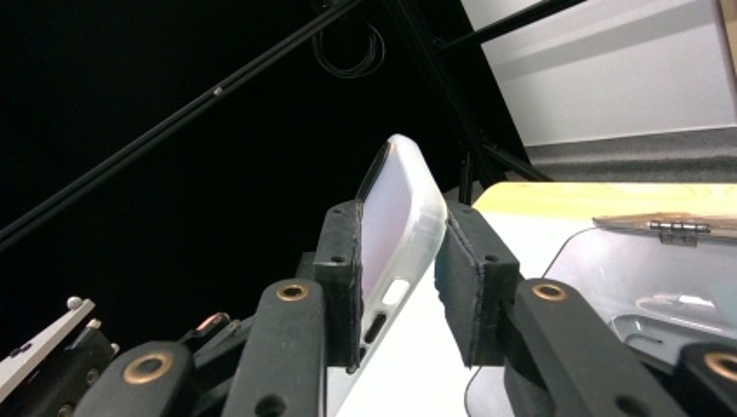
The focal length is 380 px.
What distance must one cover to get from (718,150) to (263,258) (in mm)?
1473

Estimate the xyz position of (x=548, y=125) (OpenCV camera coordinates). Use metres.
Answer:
(0.753, -0.347, 1.559)

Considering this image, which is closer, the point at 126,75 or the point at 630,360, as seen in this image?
the point at 630,360

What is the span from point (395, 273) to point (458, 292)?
0.67 inches

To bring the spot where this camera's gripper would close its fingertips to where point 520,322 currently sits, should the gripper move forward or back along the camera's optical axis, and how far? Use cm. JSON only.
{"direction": "back", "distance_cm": 4.6}

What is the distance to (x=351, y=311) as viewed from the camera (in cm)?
8.1

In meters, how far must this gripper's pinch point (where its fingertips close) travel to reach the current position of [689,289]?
0.269

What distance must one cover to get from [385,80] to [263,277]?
0.806m

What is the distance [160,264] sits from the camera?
107.1cm

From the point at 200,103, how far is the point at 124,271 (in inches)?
19.95

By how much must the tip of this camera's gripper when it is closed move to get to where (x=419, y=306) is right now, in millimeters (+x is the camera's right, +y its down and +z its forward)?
(57, 113, 358)

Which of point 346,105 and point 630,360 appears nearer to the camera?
point 630,360

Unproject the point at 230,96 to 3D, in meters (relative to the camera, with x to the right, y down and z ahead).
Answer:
(-0.398, -0.330, 1.098)

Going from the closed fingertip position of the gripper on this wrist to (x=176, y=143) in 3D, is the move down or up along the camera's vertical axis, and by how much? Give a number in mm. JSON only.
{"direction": "up", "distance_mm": 192}

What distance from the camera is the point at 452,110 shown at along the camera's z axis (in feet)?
4.673

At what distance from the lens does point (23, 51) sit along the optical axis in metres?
0.869

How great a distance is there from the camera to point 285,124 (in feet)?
3.961

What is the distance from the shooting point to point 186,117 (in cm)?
101.1

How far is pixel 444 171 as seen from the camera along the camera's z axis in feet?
5.142

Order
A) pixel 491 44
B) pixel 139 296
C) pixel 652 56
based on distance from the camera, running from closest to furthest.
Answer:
pixel 139 296 < pixel 652 56 < pixel 491 44

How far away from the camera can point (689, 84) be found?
3.714 feet

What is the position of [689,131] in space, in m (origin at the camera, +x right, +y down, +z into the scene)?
(1.049, -0.255, 1.218)

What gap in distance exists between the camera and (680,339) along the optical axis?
10.87 inches

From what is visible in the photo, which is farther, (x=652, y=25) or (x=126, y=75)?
(x=652, y=25)

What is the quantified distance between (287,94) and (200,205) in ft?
1.428

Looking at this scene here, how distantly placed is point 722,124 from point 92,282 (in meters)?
1.884

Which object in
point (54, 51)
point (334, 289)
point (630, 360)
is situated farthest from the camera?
point (54, 51)
